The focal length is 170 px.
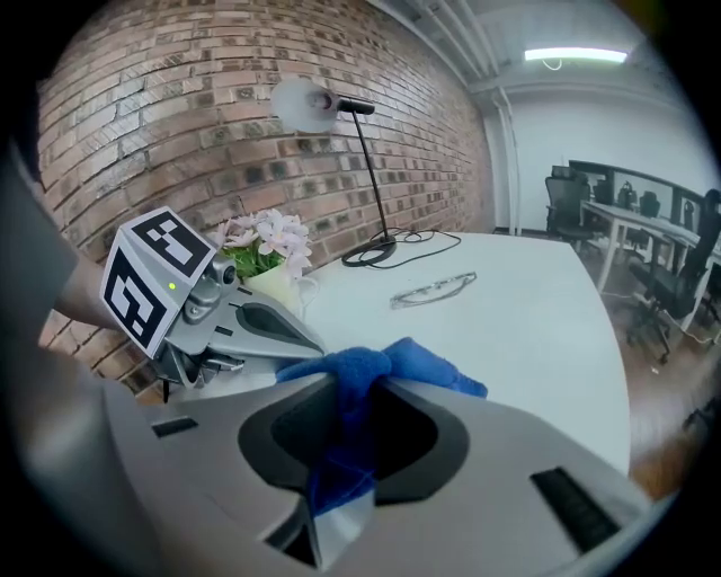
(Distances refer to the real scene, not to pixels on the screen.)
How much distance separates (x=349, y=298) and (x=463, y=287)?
0.188m

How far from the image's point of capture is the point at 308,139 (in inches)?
14.94

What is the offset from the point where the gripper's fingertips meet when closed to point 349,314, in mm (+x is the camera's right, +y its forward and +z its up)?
(-6, 145, 11)

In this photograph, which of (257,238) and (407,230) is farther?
(407,230)

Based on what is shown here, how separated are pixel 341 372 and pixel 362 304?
6.96 inches

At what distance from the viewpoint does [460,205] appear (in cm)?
119.4

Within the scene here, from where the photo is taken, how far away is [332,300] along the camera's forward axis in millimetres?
305

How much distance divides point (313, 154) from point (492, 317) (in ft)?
1.826

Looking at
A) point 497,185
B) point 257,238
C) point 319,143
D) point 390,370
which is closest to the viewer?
point 390,370

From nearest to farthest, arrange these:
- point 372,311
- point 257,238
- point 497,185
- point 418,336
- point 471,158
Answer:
point 418,336, point 372,311, point 257,238, point 471,158, point 497,185

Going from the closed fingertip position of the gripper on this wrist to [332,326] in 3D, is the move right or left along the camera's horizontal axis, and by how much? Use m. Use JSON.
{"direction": "left", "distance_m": 0.030}

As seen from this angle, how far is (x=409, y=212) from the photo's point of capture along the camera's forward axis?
29.32 inches

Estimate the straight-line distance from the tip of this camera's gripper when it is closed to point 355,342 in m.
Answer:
0.094

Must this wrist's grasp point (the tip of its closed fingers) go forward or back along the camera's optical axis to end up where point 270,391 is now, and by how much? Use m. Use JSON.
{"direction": "back", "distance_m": 0.038}

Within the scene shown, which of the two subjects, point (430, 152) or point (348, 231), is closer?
point (348, 231)

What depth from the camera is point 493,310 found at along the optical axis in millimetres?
181

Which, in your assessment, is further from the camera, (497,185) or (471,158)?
(497,185)

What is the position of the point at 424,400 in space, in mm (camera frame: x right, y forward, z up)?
(30, 67, -53)

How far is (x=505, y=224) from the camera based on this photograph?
8.135 feet

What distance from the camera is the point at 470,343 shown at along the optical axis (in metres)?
0.153

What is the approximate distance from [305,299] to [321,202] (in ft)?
0.984

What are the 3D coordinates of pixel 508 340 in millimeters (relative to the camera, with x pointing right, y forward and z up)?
(156, 138, -56)

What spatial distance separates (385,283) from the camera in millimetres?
315

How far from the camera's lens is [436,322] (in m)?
0.194

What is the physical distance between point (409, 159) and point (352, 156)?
0.368 meters

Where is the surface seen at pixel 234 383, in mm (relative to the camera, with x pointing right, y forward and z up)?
(-157, 169, -122)

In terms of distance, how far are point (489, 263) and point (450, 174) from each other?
3.668ft
